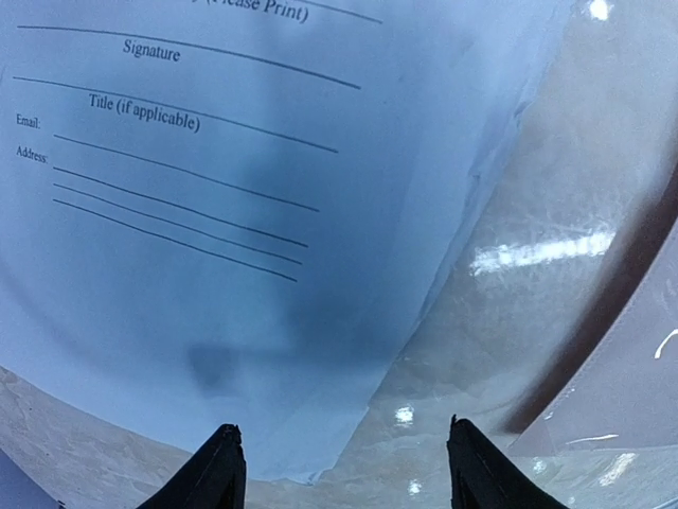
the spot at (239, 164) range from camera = 7.4 cm
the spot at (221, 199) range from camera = 7.8 cm
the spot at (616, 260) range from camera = 7.9 cm
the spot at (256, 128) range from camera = 7.0 cm
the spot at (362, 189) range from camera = 7.6 cm
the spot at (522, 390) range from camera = 10.2 cm
